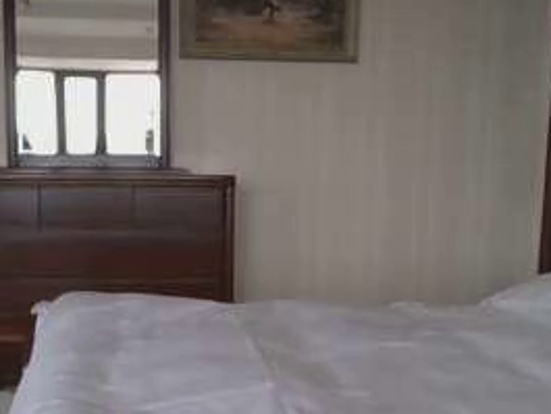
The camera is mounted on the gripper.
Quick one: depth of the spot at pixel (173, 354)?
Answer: 1.19 metres.
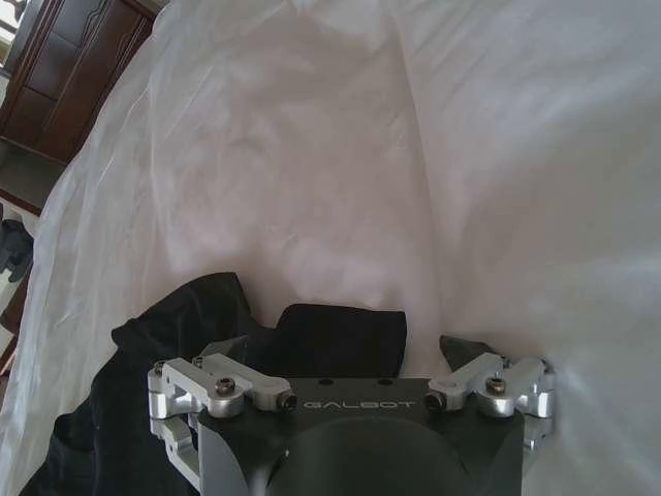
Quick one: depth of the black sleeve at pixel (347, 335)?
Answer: 0.23 metres.
